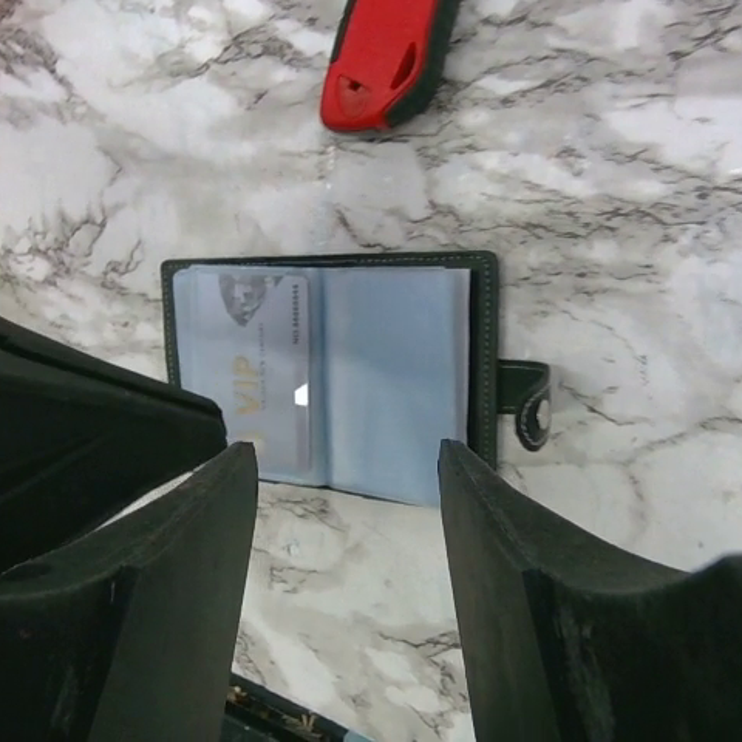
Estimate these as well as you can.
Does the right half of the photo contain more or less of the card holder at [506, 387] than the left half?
more
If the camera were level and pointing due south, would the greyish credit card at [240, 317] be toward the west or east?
east
